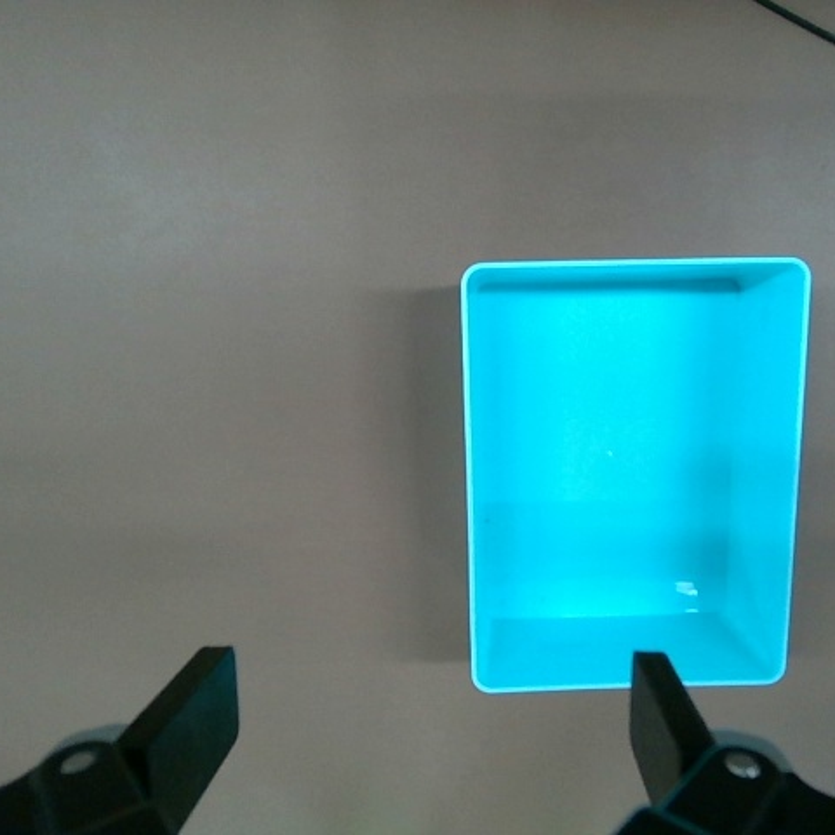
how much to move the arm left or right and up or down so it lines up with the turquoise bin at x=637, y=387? Right: 14.0 centimetres, up: 4.1 centimetres
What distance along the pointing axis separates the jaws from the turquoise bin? 39.5 centimetres
